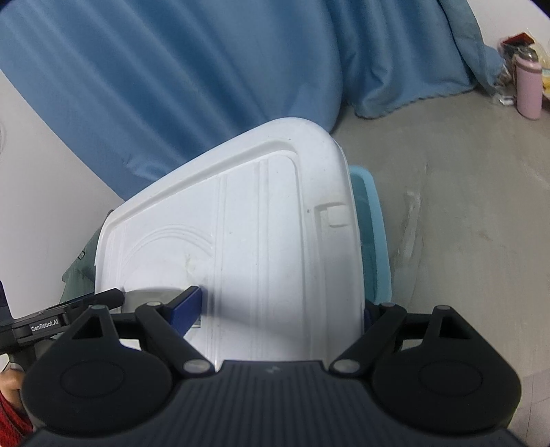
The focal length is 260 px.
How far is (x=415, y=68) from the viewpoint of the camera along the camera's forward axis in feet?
1.74

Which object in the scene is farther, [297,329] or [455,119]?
[455,119]

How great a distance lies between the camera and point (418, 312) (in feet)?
1.07

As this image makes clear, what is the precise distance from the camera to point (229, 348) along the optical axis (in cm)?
12.5

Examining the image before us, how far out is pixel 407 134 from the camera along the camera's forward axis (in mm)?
543

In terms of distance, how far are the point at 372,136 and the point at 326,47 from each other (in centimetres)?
26.1

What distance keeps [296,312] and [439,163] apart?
1.694 ft

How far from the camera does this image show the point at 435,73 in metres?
0.51

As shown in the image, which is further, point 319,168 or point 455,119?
point 455,119

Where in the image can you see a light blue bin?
(374,241)

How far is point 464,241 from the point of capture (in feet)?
1.11

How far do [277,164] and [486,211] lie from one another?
42.7cm

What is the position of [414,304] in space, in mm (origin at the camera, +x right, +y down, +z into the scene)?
(216, 110, 337)

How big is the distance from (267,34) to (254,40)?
0.04 metres

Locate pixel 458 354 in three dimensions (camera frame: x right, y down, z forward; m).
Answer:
(0.052, 0.034, 0.051)

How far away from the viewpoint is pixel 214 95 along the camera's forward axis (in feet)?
2.35

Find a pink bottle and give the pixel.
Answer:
(527,89)

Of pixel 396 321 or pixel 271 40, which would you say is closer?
pixel 396 321

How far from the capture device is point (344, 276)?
102 millimetres
